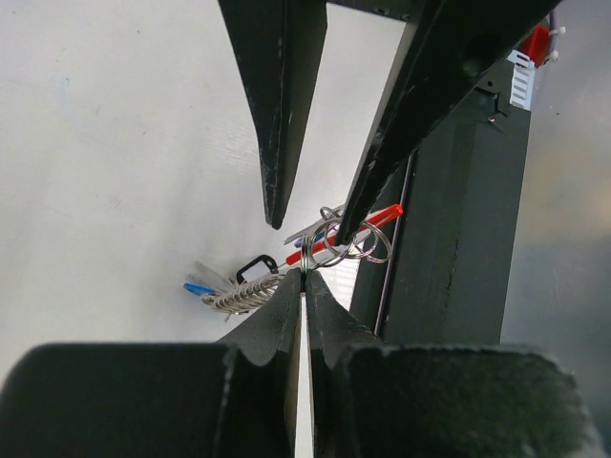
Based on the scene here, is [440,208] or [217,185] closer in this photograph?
[217,185]

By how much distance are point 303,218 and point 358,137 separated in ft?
0.340

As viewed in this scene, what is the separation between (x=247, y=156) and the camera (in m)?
0.353

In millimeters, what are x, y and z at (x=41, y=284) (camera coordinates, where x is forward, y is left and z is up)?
(302, 217, -41)

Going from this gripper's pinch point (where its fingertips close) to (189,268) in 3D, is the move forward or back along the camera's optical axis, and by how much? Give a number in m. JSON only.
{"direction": "forward", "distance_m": 0.179}

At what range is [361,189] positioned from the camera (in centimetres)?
11.7

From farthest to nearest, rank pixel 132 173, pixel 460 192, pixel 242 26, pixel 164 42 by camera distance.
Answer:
1. pixel 460 192
2. pixel 164 42
3. pixel 132 173
4. pixel 242 26

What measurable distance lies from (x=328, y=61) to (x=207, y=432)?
407mm

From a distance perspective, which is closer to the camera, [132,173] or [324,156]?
[132,173]

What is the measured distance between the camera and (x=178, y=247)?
1.079 feet

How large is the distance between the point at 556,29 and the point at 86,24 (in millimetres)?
522

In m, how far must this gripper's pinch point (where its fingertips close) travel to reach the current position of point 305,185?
0.223

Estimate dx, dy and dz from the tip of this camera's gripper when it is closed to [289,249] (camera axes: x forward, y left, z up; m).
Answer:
(0.202, 0.015, 0.004)

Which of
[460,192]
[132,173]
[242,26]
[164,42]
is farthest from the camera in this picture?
[460,192]

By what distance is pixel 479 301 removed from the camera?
0.385m

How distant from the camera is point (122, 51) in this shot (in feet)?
1.115

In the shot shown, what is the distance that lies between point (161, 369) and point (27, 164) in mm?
363

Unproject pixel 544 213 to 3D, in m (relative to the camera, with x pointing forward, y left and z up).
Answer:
(0.419, -0.268, 0.025)

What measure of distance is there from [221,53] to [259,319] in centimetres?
33.8

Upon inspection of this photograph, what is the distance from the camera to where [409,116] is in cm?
9.3

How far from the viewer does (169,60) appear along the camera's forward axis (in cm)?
34.8

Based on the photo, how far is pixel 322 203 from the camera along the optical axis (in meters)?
0.364

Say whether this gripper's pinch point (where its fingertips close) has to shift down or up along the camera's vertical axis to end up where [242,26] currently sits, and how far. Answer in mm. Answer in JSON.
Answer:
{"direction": "up", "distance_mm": 65}

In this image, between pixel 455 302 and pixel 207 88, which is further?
pixel 455 302

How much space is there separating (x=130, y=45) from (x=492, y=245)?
0.409 meters

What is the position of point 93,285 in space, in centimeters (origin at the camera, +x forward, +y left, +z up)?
(31.0, 17.9, -4.2)

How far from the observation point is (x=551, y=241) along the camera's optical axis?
416 mm
